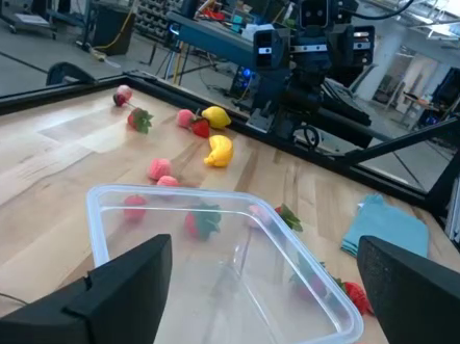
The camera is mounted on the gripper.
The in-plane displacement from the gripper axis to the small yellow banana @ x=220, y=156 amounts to 1.5in to the left and 3.1in down.
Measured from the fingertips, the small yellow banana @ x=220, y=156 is 17.6in away.
